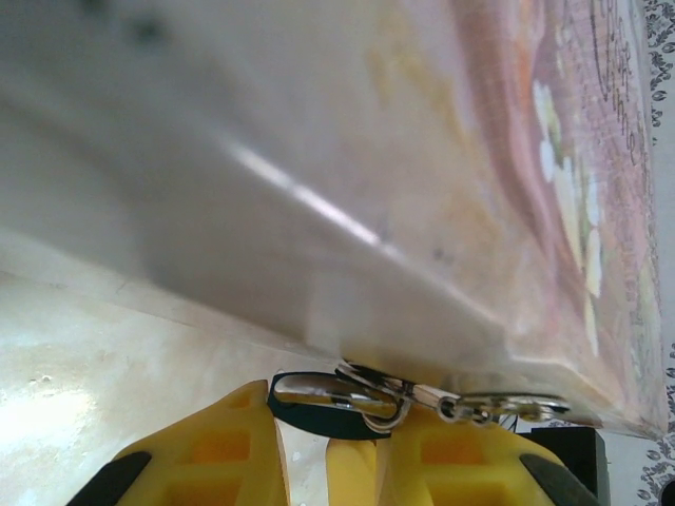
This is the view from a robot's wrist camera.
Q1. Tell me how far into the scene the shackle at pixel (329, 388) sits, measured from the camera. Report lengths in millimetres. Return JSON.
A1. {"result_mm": 73}

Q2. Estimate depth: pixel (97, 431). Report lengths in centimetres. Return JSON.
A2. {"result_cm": 13.8}

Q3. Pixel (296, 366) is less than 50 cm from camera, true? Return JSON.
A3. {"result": true}

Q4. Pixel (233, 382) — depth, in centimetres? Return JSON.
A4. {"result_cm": 18.1}

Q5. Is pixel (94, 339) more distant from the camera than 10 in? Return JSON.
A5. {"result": false}

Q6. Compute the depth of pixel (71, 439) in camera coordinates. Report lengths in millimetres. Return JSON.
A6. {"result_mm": 131}

